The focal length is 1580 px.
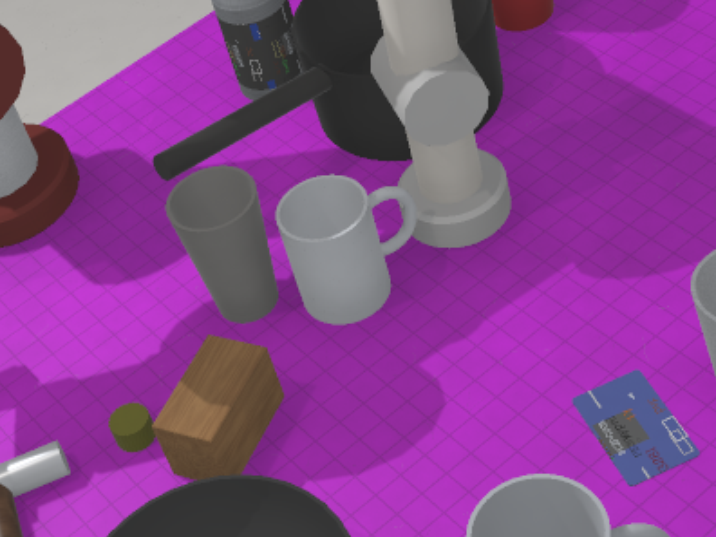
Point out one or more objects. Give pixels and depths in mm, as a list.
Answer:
- card (635, 427): 1092 mm
- cup (226, 246): 1163 mm
- mug (346, 259): 1165 mm
- cap (132, 427): 1157 mm

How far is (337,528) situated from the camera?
1.02 m

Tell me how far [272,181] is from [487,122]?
0.19 metres

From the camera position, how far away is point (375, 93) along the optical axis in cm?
127.3

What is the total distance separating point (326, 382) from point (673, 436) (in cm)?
25.8

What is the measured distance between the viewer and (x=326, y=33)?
139.1cm

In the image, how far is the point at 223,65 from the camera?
1467 mm

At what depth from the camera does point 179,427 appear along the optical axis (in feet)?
3.60

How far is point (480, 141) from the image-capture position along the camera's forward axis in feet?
4.34

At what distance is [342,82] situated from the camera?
1.28 meters

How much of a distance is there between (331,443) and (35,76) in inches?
75.80

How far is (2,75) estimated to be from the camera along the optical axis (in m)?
1.26

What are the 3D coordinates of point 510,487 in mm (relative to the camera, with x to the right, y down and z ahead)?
(92, 132, 956)

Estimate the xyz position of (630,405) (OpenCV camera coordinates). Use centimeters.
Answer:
(18.9, 9.6, 110.6)

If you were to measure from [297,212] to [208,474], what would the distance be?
21.5 cm
